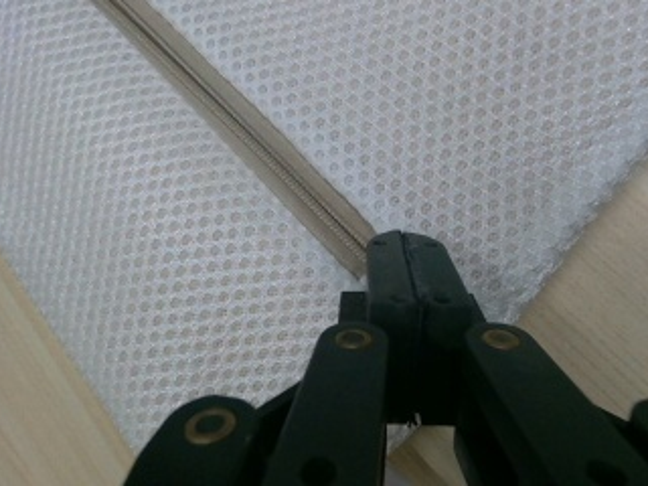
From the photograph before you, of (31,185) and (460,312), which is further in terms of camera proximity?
(31,185)

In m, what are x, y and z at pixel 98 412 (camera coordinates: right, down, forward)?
(-0.064, 0.049, 0.132)

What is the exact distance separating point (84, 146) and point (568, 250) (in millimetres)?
141

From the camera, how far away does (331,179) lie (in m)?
0.12

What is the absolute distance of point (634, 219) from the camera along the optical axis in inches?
3.86

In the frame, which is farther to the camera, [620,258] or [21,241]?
[21,241]

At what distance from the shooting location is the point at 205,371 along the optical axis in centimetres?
12.0

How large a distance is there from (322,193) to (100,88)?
0.263 feet

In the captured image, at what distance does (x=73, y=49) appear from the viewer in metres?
0.15

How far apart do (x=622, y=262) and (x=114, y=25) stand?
16.1 cm

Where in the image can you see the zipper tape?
(239, 122)

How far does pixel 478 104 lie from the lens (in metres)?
0.11

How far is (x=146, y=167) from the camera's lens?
0.441 ft

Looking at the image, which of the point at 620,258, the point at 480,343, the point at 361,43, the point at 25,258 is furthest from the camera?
the point at 25,258

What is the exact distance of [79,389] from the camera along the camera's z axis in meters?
0.14

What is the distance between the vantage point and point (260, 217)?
4.85 inches

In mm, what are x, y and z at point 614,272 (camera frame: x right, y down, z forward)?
(69, 7, 98)
